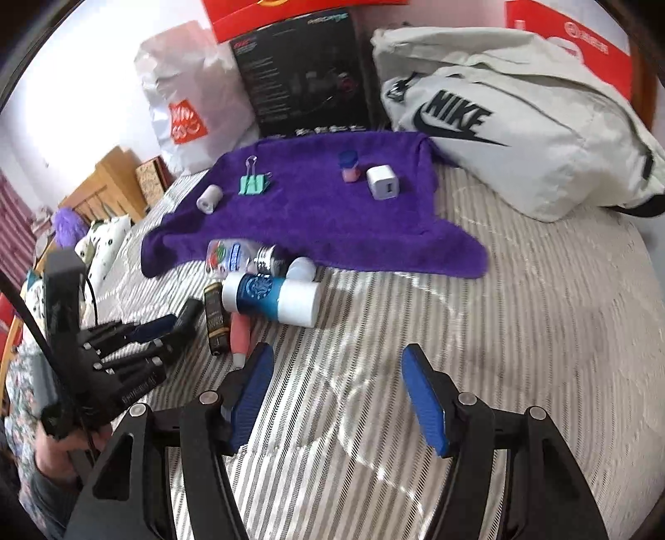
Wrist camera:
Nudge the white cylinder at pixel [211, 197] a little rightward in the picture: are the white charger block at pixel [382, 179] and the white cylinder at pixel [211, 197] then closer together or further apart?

Closer together.

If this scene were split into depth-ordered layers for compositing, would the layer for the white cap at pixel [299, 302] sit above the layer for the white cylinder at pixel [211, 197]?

Yes.

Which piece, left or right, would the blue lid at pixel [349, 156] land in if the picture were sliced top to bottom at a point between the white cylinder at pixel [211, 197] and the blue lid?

Right.

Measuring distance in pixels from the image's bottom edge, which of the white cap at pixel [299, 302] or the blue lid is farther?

The blue lid.

